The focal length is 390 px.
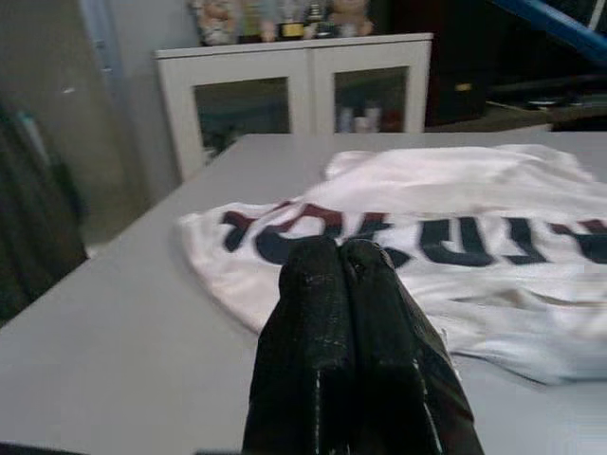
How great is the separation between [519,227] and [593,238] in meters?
0.062

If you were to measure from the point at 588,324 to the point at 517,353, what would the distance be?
0.207ft

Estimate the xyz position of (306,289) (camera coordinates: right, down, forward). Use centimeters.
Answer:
(0.0, 1.1, 7.0)

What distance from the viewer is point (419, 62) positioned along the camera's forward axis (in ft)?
3.570

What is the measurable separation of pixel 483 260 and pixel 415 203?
146mm

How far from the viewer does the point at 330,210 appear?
1.363 feet

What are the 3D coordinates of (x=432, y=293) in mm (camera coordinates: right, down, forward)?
(95, 50, 286)

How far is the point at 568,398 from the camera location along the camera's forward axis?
0.694 ft

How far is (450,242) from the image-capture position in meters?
0.354

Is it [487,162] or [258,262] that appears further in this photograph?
[487,162]

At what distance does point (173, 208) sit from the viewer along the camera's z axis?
0.493 metres

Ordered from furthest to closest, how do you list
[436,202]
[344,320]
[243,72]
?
[243,72], [436,202], [344,320]

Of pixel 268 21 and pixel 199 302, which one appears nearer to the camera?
pixel 199 302

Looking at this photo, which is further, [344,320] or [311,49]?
[311,49]

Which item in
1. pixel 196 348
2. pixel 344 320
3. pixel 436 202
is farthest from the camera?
pixel 436 202

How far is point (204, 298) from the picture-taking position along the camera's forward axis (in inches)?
12.33

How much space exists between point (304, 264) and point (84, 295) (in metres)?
0.320

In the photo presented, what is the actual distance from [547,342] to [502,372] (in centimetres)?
3.7

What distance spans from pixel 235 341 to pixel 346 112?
102.8cm

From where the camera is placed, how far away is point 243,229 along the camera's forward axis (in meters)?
0.377

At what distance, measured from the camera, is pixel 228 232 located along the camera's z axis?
0.371 meters

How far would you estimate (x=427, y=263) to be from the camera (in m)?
0.322

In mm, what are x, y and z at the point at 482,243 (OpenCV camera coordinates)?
(164, 15, 353)
